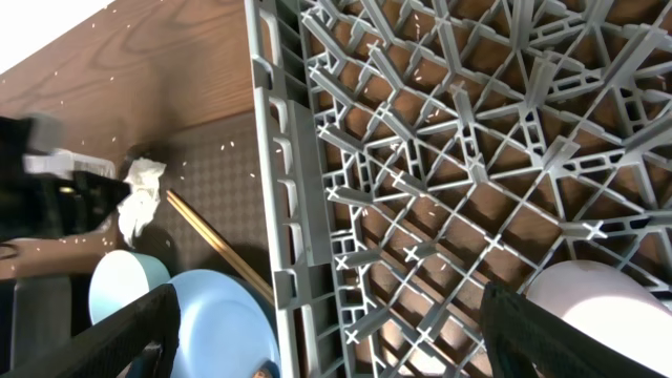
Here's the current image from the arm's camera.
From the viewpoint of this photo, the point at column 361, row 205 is 314mm away.
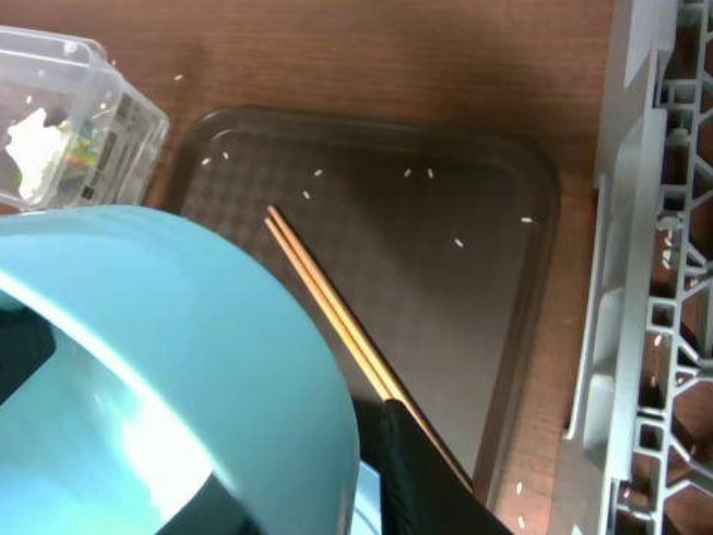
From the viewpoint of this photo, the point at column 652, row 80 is 221mm away.
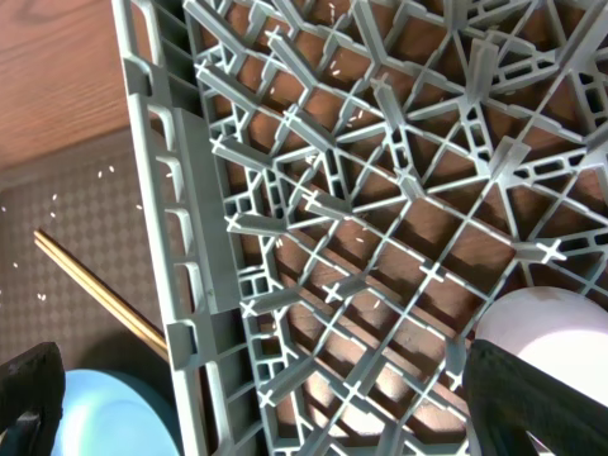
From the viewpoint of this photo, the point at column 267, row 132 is 343mm away.
